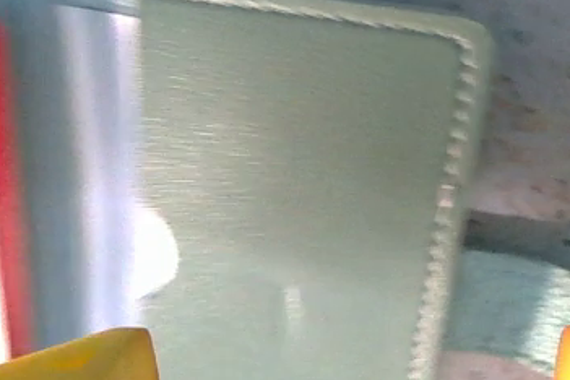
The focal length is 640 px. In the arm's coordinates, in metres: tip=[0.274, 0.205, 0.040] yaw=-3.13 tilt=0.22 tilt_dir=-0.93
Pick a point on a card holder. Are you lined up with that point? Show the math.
Card holder: at (312, 124)
Going straight down, the gripper lands at: (371, 270)
Gap right in the image ~ -0.011 m
Gap up in the image ~ 0.029 m
Image right, in the arm's axes = (cos(yaw), sin(yaw)) = (cos(-3.13), sin(-3.13)) = (-1.000, -0.012)
Image up, in the arm's axes = (-sin(yaw), cos(yaw)) = (0.012, -1.000)
Move = gap right * image right + gap up * image up = -0.011 * (-1.000, -0.012) + 0.029 * (0.012, -1.000) = (0.011, -0.029) m
New position = tip + move = (0.274, 0.205) + (0.011, -0.029) = (0.285, 0.176) m
Distance to move = sqrt(0.011**2 + (-0.029)**2) = 0.031 m
Lined up (within 0.02 m)? 0.031 >= 0.02, so no
